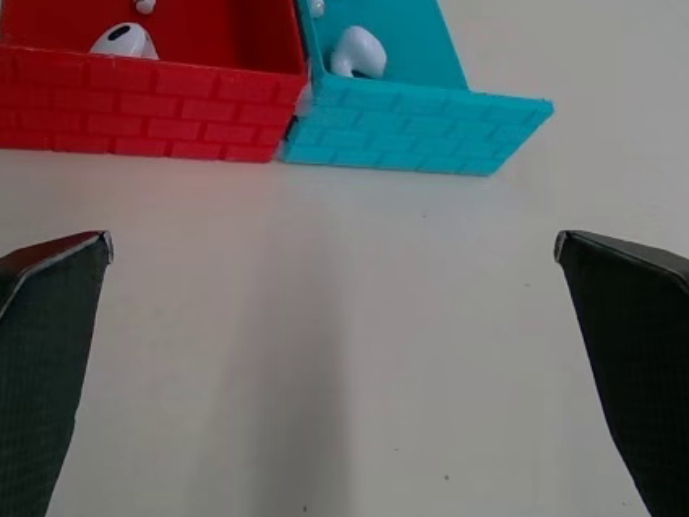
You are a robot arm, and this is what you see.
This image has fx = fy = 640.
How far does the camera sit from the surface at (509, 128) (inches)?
7.6

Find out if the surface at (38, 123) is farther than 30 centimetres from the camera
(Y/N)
N.

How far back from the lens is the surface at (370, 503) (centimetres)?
15.4

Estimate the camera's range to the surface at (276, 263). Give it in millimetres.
174

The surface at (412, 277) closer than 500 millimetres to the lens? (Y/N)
Y.

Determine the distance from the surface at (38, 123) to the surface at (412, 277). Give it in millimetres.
110

